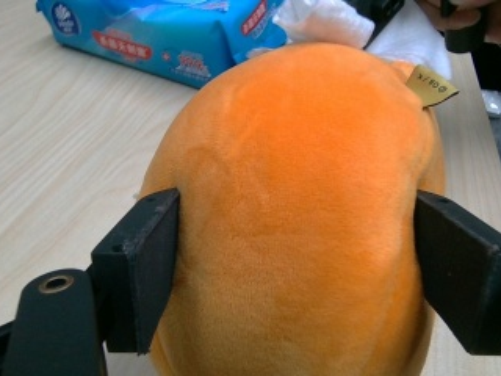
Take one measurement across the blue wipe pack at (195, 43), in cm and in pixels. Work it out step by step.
Real size ≈ 20.3 cm
Edge pixels: (63, 43), (282, 43)
Size in the image = 282 - 63 = 219 px
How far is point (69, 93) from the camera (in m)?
0.277
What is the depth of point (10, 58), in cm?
30.7
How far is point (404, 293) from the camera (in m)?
0.078
